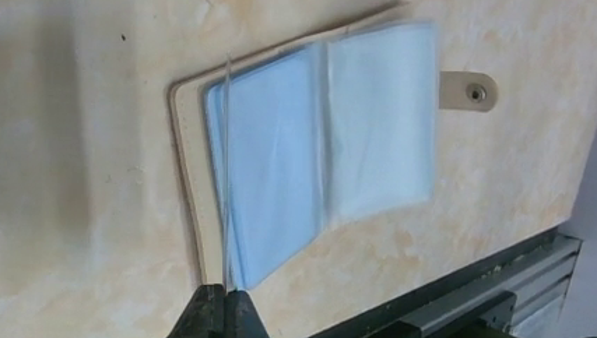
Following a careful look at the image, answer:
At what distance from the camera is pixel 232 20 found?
0.241 metres

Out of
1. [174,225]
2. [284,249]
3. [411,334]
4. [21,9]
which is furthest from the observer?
[411,334]

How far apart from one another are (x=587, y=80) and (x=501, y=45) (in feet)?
0.721

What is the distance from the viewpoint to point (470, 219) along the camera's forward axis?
48.4 cm

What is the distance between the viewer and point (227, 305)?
0.413 feet

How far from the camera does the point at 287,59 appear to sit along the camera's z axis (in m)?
0.262

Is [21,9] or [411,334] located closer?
[21,9]

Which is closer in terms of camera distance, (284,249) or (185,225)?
(185,225)

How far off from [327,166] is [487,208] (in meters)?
0.245

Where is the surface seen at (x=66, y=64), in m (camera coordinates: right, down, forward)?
(-0.074, -0.033, 0.188)

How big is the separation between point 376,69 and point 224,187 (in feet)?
0.323

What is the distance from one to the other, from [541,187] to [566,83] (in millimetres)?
98

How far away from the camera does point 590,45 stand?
593 mm

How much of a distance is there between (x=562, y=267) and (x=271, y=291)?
0.550 meters

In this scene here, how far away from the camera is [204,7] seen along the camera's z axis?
8.99 inches

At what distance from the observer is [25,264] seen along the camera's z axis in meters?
0.192

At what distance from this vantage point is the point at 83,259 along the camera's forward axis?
21.0cm

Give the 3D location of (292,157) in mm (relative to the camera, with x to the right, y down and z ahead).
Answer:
(-4, -5, 277)

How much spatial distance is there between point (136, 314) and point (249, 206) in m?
0.068

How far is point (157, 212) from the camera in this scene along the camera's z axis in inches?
9.16

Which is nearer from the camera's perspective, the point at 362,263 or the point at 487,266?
the point at 362,263

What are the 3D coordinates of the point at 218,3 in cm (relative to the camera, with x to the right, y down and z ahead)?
(-3.1, -6.2, 23.3)

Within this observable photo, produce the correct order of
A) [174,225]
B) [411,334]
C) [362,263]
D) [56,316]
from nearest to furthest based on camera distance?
[56,316], [174,225], [362,263], [411,334]
